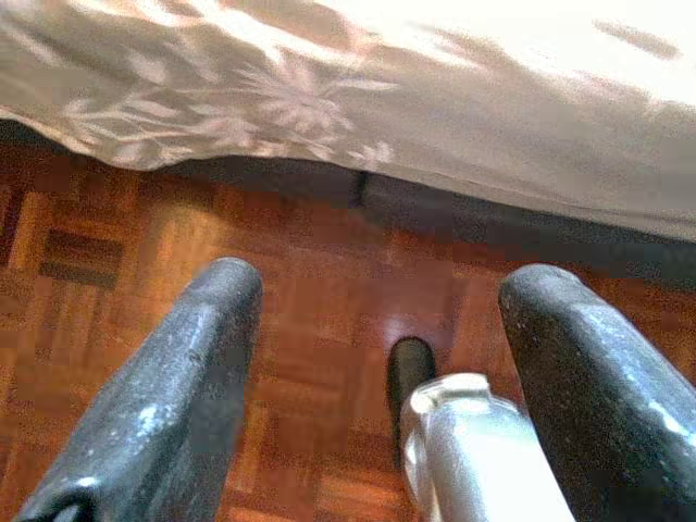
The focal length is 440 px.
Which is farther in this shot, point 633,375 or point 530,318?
point 530,318

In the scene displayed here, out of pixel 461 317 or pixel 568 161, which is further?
pixel 461 317

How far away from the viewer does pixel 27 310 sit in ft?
2.383

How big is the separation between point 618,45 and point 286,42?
0.675 ft

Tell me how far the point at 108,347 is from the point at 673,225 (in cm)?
77.2

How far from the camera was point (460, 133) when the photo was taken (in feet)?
1.072

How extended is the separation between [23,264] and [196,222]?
304 mm

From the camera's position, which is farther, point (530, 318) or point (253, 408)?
point (253, 408)

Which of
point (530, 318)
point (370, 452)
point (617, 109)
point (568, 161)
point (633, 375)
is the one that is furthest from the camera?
point (370, 452)

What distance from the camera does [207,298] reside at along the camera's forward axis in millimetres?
77

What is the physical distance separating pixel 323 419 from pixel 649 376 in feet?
2.198

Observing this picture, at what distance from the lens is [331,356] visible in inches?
27.25

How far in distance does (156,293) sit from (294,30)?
54.8 cm

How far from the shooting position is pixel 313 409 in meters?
0.686

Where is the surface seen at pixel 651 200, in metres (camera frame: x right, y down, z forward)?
(0.242, -0.047, 0.349)

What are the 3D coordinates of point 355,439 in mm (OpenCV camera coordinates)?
(8, 279, 677)

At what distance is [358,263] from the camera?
69.9 cm

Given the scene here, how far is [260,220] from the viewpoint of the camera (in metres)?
0.713

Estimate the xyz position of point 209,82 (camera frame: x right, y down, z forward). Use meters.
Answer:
(-0.106, -0.134, 0.333)

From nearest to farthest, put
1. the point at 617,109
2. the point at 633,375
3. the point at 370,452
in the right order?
the point at 633,375
the point at 617,109
the point at 370,452

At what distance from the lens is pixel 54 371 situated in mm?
713

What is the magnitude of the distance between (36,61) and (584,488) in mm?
426

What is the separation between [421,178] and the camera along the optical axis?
0.413 meters
